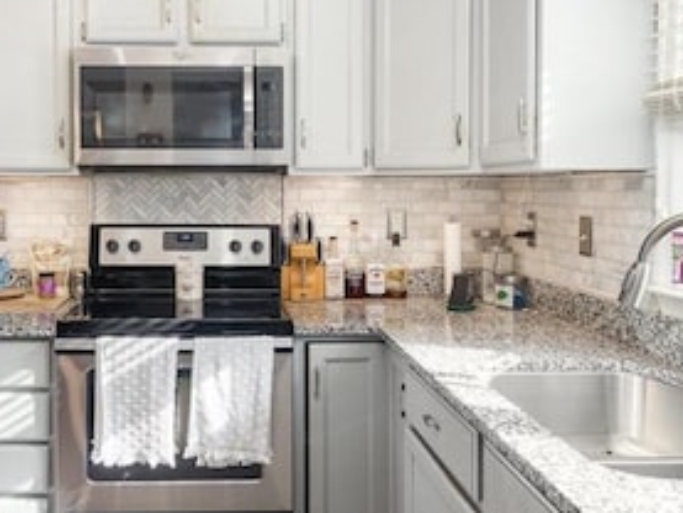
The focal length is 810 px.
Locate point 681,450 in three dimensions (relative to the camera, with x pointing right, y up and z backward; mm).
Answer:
(748, -427, -1943)

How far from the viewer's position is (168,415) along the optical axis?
2.56 m

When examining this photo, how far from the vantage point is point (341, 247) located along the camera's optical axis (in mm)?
3381

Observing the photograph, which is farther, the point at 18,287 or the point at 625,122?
the point at 18,287

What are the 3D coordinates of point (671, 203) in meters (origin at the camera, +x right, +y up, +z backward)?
(0.88, 0.15, -2.30)

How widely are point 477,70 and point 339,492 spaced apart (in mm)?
1489

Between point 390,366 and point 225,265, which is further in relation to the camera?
point 225,265

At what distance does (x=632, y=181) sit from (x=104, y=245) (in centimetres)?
194

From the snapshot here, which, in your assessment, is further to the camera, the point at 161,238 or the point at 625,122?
the point at 161,238

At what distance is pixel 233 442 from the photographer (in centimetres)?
260

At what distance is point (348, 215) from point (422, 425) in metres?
1.31

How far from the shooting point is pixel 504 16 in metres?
2.53

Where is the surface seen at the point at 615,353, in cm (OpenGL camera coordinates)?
(73, -26, -233)

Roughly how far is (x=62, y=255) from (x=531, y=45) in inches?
76.5

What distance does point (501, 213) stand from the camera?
349cm

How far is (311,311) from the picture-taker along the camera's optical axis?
3.00 meters

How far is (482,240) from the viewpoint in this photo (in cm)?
346

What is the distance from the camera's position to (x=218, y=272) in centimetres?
323

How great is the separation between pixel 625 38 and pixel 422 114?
0.80 m

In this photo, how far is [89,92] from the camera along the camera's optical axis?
2.79m

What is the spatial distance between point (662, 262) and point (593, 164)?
1.06 feet
